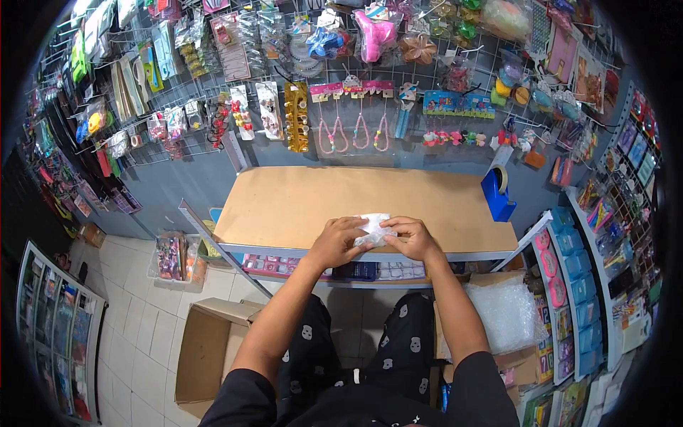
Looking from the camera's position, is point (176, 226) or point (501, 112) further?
point (176, 226)

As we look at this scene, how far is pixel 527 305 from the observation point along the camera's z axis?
503 millimetres

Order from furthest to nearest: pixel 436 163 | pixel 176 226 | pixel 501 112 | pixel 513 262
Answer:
pixel 176 226 → pixel 513 262 → pixel 436 163 → pixel 501 112

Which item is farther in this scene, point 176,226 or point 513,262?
point 176,226

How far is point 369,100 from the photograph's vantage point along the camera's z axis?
0.519 m

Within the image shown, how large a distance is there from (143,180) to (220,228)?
2.738 feet

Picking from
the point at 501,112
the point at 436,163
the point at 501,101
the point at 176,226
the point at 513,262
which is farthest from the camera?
the point at 176,226

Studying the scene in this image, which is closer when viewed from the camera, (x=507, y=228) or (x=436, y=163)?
(x=507, y=228)

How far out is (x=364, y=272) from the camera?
0.677m

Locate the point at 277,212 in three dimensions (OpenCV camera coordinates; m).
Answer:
(-0.153, -0.014, 0.577)

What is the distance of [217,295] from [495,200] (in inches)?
57.34

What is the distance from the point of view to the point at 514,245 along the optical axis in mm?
475

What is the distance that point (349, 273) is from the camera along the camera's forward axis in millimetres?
690

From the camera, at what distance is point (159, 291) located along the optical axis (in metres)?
1.144

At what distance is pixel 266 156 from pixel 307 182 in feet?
0.681

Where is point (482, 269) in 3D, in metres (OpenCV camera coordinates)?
(0.531, 0.186, 0.642)

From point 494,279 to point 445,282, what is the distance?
383mm

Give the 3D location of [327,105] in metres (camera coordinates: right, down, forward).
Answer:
(-0.019, -0.298, 0.530)

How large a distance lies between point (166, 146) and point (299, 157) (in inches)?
21.71

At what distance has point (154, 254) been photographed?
1180 mm

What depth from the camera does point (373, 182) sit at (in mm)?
631

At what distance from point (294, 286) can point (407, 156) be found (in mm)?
531

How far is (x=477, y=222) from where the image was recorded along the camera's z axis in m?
0.525
